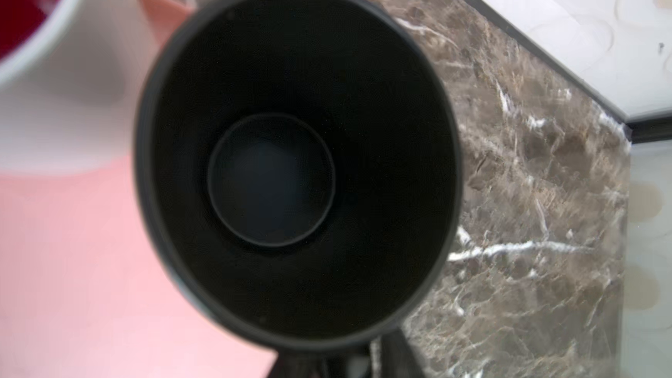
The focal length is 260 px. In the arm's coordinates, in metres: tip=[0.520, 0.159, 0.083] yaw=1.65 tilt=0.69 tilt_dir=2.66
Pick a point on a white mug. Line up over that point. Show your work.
White mug: pixel (56, 96)
Going straight down, the gripper lands at: (302, 278)
Error right in the image ~ -0.081 m
Error up in the image ~ 0.065 m
Image right, in the arm's axes = (cos(yaw), sin(yaw)) = (cos(1.65), sin(1.65)) = (-0.079, 0.997)
Image up, in the arm's axes = (-sin(yaw), cos(yaw)) = (-0.997, -0.079)
Move = error right * image right + error up * image up = -0.081 * (-0.079, 0.997) + 0.065 * (-0.997, -0.079) = (-0.058, -0.086) m
Target = tip + move = (0.520, 0.159) + (-0.058, -0.086) = (0.462, 0.073) m
Length of the move = sqrt((-0.058)**2 + (-0.086)**2) = 0.104 m
Lined up before moving (within 0.02 m)? 0.104 >= 0.02, so no
